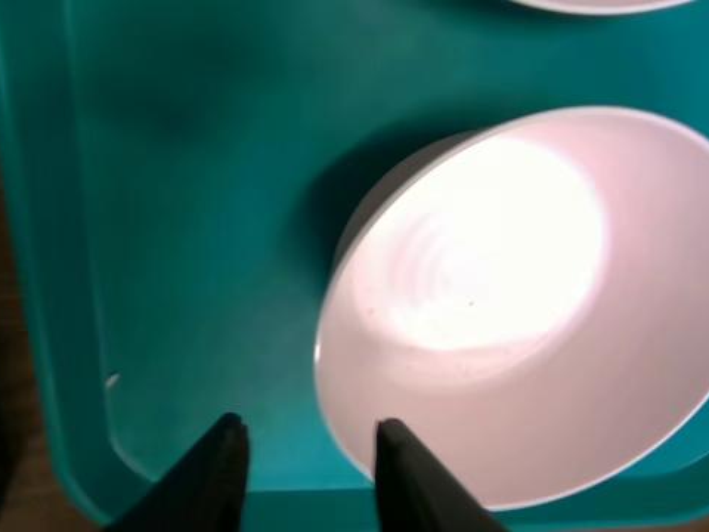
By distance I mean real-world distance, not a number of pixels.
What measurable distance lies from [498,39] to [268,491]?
191 mm

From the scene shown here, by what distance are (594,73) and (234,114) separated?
111mm

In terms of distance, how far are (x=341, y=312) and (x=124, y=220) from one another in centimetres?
7.4

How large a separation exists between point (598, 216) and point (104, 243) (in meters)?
0.160

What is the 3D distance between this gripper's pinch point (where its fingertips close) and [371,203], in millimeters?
74

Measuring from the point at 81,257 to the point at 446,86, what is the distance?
125mm

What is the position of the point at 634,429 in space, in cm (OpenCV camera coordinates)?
(8.6, 5.1, 15.5)

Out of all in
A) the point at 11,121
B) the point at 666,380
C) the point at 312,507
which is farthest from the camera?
the point at 312,507

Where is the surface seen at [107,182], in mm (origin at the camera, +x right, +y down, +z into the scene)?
(-75, -25, 140)

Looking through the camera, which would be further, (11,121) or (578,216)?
(578,216)

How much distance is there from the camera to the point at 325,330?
13.9 centimetres

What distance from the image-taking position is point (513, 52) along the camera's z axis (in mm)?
147

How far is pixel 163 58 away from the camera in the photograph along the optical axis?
0.425 feet

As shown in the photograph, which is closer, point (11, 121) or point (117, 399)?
point (11, 121)

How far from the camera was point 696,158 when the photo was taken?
12.5 centimetres

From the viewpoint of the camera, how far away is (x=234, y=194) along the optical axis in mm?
148

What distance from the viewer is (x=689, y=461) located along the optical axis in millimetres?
237

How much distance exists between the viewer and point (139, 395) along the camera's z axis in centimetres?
17.1

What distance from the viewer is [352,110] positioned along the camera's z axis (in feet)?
0.477

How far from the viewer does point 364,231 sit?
0.417ft

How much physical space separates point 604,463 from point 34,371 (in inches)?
7.15

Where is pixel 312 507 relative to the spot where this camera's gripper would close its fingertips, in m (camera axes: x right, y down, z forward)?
(-0.009, 0.070, 0.110)

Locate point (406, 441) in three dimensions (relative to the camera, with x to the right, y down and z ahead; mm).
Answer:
(9, 29, 81)

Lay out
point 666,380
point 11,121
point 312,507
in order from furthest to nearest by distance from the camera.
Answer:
point 312,507, point 666,380, point 11,121

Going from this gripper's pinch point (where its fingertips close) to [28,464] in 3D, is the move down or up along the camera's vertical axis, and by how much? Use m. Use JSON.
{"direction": "down", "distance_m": 0.043}

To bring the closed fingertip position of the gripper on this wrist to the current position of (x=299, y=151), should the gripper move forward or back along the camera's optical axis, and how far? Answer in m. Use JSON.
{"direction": "forward", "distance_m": 0.052}
